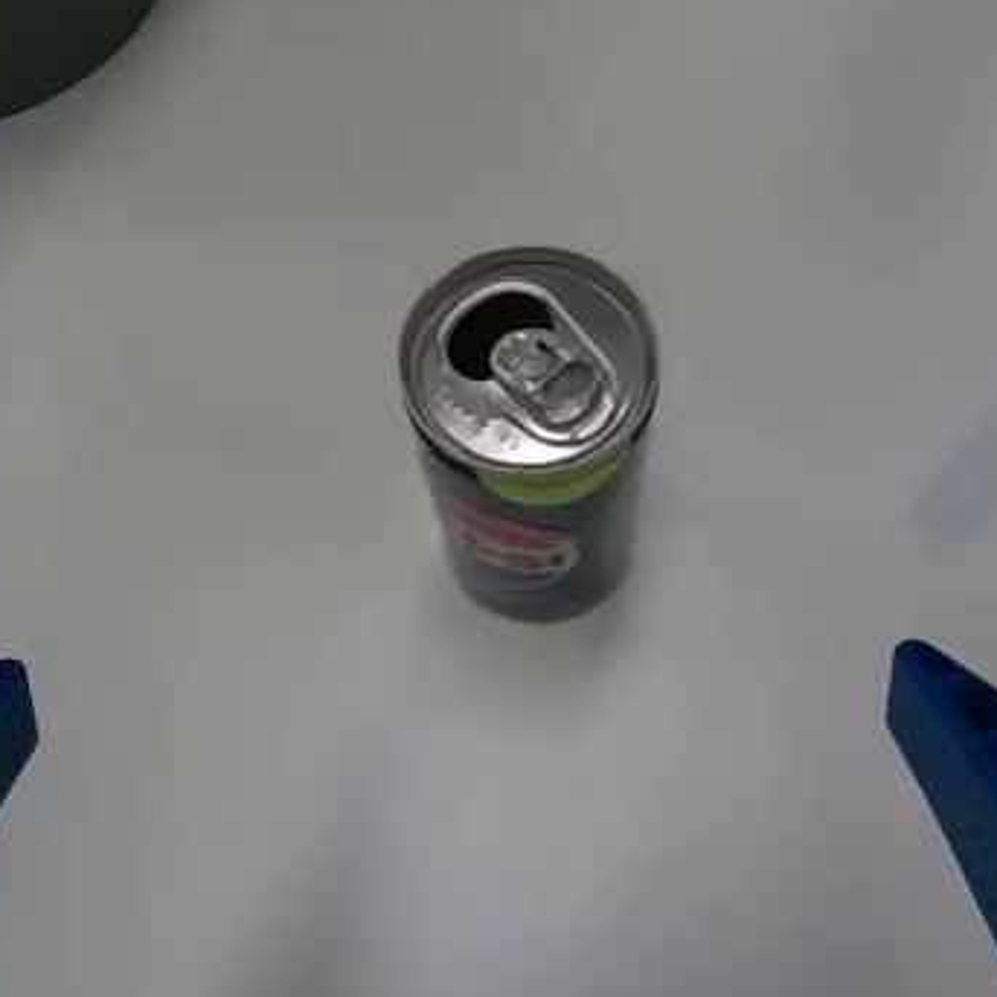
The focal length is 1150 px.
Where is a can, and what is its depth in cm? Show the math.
Pixel: (533, 405)
Edges: (420, 433), (643, 433)
Span in the image = 643 − 420 = 223 px
Real span ≈ 4.4 cm
Depth = focal length × real span ÷ span in the image = 1150 × 4.4 ÷ 223 = 22.7 cm
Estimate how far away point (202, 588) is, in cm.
32.2
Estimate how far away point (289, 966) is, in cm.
27.5
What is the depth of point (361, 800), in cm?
29.2
